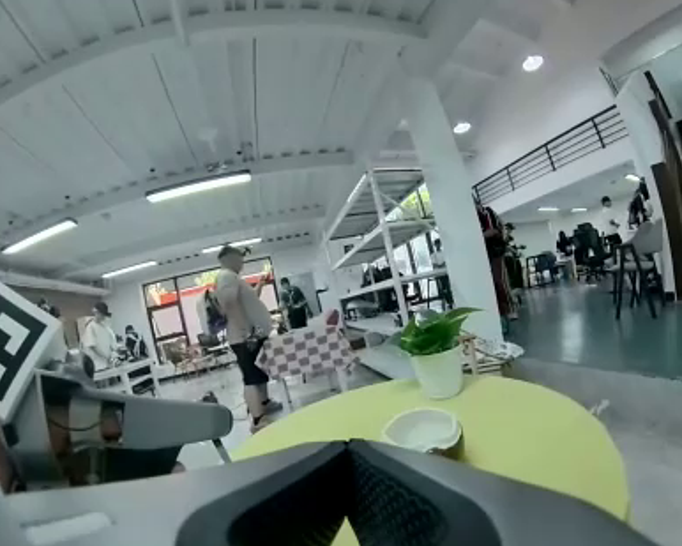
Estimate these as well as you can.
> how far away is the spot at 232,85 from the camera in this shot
Maybe 75.2 in.
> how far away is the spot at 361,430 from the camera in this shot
Maybe 16.6 in.
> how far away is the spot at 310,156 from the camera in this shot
Maybe 126.4 in.
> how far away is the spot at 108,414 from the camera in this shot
Maybe 4.2 in.
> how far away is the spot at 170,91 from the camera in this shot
Maybe 68.5 in.
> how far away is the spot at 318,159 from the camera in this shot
Maybe 127.0 in.
